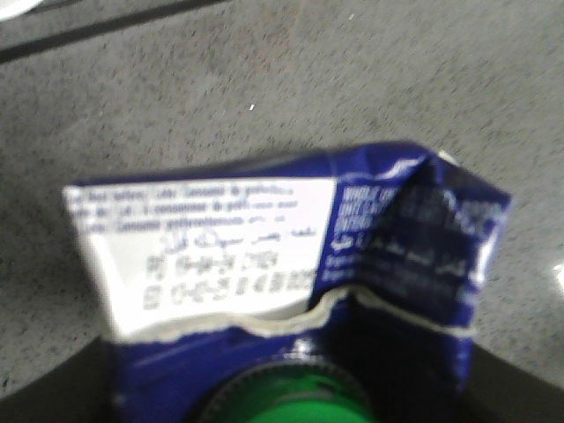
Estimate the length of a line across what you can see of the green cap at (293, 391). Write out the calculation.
Physical size ≈ 2.4 cm
Endpoints: (218, 391), (362, 391)
Size in the image = 362 - 218 = 144 px
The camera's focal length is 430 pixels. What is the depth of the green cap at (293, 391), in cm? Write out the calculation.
Depth = focal length · physical size / size in the image = 430 · 2.4 / 144 = 7.2 cm
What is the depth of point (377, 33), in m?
0.426
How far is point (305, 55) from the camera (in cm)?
39.9
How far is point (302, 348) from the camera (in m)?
0.076
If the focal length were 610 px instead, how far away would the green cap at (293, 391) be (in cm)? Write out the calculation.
Depth = focal length · physical size / size in the image = 610 · 2.4 / 144 = 10.2 cm
